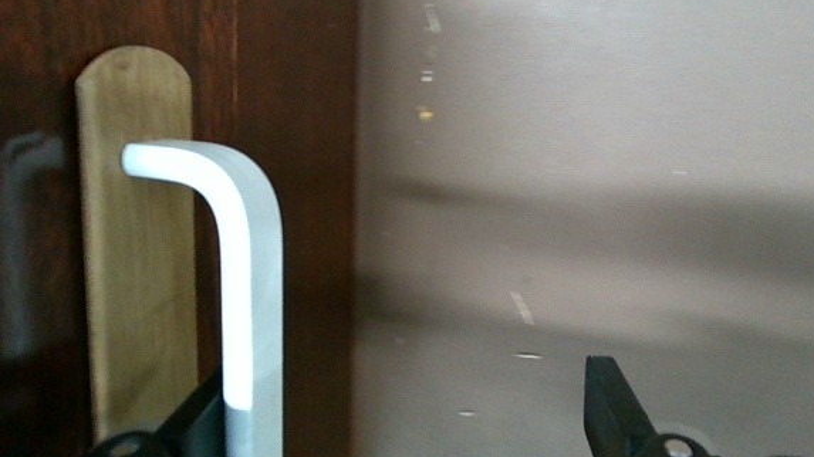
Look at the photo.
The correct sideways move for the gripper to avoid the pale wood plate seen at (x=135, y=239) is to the right.
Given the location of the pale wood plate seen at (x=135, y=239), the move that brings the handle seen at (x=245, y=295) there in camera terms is 3.4 cm left, 1.0 cm up and 1.7 cm forward.
